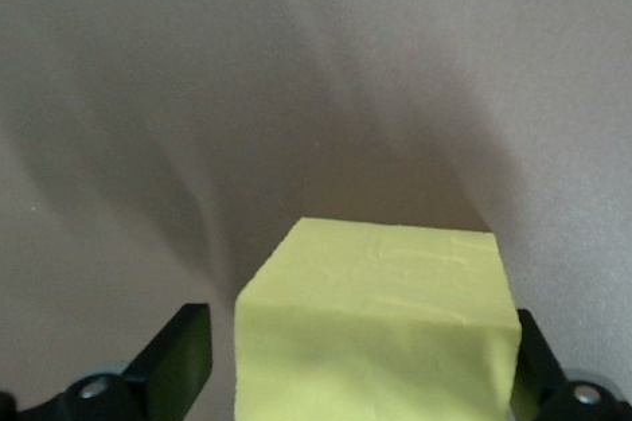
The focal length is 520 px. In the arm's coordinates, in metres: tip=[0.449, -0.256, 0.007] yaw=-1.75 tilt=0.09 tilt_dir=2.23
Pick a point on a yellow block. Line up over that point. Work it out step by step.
Yellow block: pixel (378, 332)
Going straight down, the gripper lands at: (357, 337)
Error right in the image ≈ 0.010 m
Error up in the image ≈ 0.026 m
Image right, in the arm's axes = (cos(yaw), sin(yaw)) = (cos(-1.75), sin(-1.75)) = (-0.178, -0.984)
Image up, in the arm's axes = (-sin(yaw), cos(yaw)) = (0.984, -0.178)
Move = error right * image right + error up * image up = 0.010 * (-0.178, -0.984) + 0.026 * (0.984, -0.178) = (0.024, -0.014) m
Target = tip + move = (0.449, -0.256) + (0.024, -0.014) = (0.473, -0.270) m
Distance to move = sqrt(0.024^2 + (-0.014)^2) = 0.028 m
Lined up already (within 0.02 m)? 0.028 >= 0.02, so no
